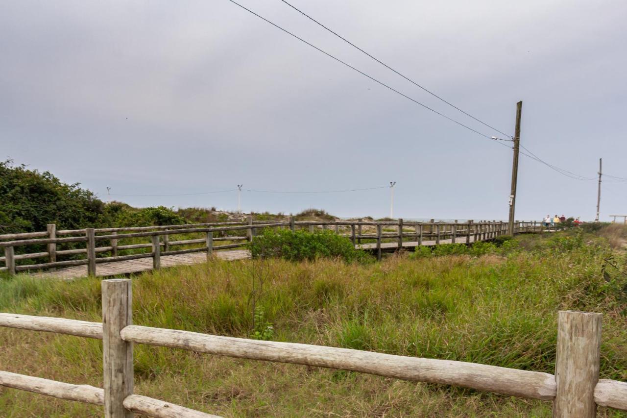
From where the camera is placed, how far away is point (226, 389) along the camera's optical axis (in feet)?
12.4

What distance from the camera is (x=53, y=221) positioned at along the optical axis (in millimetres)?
12984

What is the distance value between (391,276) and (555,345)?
343 centimetres

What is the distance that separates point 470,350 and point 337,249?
711cm

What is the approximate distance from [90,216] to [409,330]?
1356 centimetres

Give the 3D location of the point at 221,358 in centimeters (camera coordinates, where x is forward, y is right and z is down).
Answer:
(437, -98, 158)

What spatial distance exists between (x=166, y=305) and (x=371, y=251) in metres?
10.3

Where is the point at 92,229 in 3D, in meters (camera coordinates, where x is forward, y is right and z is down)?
(9.38, -5.01, 0.47)

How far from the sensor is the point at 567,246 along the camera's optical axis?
392 inches

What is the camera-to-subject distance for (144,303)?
5691 mm

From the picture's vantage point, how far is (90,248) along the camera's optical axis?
923cm

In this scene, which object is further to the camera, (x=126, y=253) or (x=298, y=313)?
(x=126, y=253)

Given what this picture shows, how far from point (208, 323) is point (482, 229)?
91.1 ft

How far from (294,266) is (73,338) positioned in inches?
148

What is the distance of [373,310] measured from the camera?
5398mm

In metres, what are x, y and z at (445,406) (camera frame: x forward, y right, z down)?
(3.42, 1.09, 1.64)

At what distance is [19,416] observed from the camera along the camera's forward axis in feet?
12.1

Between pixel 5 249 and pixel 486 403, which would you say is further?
pixel 5 249

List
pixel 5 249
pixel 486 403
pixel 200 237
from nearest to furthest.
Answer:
1. pixel 486 403
2. pixel 5 249
3. pixel 200 237

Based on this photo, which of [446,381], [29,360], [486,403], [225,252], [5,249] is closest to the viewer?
[446,381]

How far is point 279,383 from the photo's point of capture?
382 cm

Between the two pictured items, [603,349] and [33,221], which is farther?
[33,221]

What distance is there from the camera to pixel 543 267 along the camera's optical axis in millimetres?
7023
